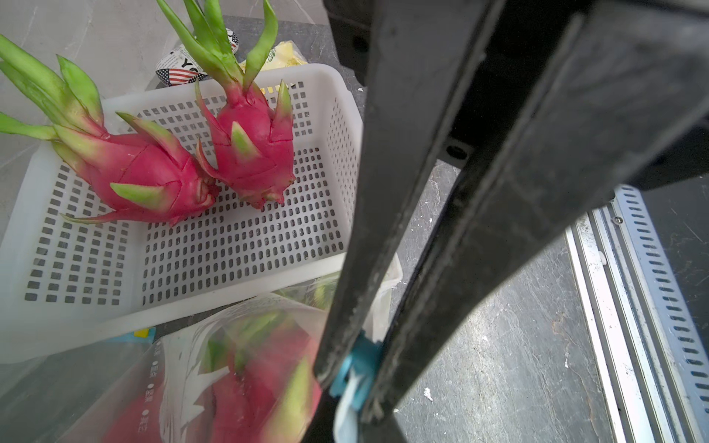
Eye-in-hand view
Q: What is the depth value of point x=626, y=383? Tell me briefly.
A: From the lens, point x=626, y=383 is about 11.1 in away.
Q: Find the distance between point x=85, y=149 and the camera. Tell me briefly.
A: The distance between the lens and point x=85, y=149 is 9.6 in.
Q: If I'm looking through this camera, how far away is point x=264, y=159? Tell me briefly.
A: The z-distance from the camera to point x=264, y=159 is 11.3 in.
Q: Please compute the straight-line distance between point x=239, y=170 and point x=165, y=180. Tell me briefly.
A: The actual distance between point x=239, y=170 and point x=165, y=180 is close to 3.1 in.
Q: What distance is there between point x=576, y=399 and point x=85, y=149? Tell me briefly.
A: The estimated distance from point x=85, y=149 to point x=576, y=399 is 22.4 in.
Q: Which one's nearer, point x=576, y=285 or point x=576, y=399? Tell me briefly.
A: Of point x=576, y=399 and point x=576, y=285, the one nearer the lens is point x=576, y=399.
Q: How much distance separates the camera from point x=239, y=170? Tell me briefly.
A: The depth of point x=239, y=170 is 11.3 in.
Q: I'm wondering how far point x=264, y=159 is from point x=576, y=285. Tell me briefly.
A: A string stretched from point x=576, y=285 to point x=264, y=159 would measure 16.7 in.
